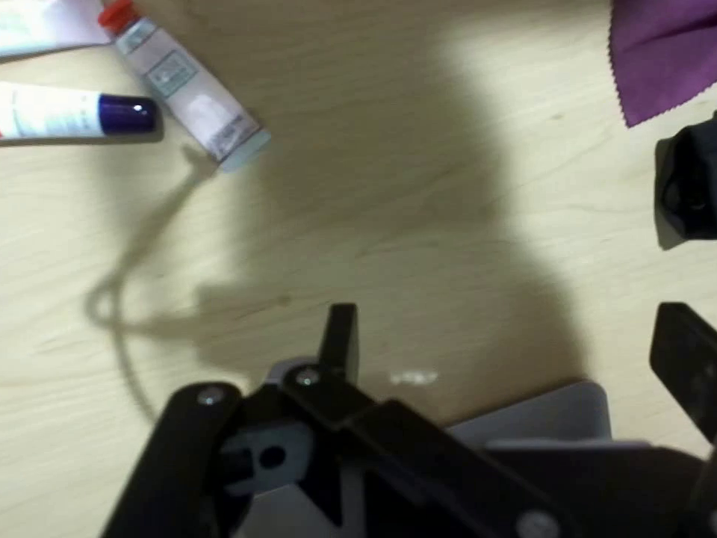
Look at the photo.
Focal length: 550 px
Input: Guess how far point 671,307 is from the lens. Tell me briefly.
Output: Roughly 14.5 cm from the viewpoint.
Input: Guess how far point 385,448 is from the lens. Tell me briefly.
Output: Roughly 8.6 cm from the viewpoint.
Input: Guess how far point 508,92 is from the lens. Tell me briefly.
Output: Roughly 28.0 cm from the viewpoint.
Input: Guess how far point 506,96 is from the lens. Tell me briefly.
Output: Roughly 28.0 cm from the viewpoint.
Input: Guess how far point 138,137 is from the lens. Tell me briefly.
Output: Roughly 26.3 cm from the viewpoint.
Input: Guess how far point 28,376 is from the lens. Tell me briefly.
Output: Roughly 29.2 cm from the viewpoint.
